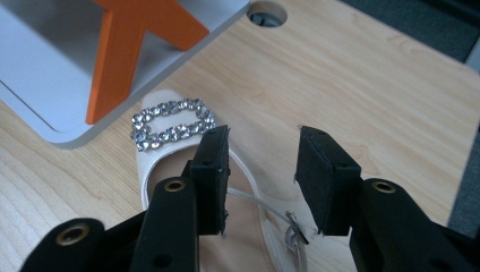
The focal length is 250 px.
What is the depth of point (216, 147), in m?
0.086
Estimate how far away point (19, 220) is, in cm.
17.4
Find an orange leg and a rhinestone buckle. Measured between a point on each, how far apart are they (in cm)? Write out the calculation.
Orange leg: pixel (134, 17), depth ≈ 16.9 cm
Rhinestone buckle: pixel (151, 139), depth ≈ 16.1 cm
Difference in the image plane ≈ 8.6 cm
Depth difference = 16.9 - 16.1 = 0.8 cm
Distance = √(difference in the image plane² + depth difference²) = √(8.6² + 0.8²) = 8.6 cm
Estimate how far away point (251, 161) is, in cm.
20.8
